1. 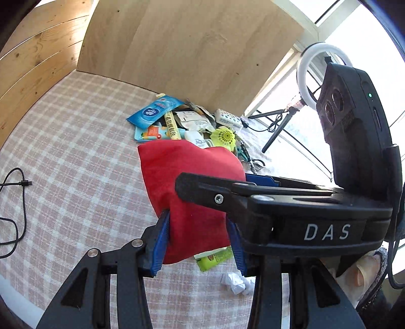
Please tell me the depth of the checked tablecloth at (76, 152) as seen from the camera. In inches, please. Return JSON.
{"value_in": 8.4}
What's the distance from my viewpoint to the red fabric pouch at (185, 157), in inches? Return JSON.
{"value_in": 4.5}
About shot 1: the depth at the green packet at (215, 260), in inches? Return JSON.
{"value_in": 9.4}
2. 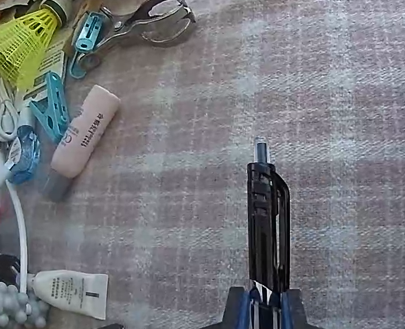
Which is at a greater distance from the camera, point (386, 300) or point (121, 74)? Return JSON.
{"value": "point (121, 74)"}
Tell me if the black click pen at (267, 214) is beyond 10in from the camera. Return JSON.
{"value": false}
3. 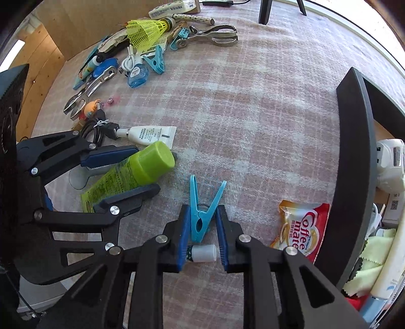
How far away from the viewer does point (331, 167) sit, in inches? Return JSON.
{"value_in": 4.5}
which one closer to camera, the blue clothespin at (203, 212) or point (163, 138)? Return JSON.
{"value": "blue clothespin at (203, 212)"}
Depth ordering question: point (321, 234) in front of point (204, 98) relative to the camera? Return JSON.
{"value": true}
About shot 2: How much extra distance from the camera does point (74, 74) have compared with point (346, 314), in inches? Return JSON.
{"value_in": 4.2}
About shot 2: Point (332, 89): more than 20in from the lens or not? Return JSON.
{"value": false}
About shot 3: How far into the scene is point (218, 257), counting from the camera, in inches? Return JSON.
{"value_in": 4.9}
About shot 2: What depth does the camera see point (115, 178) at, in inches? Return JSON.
{"value_in": 7.8}
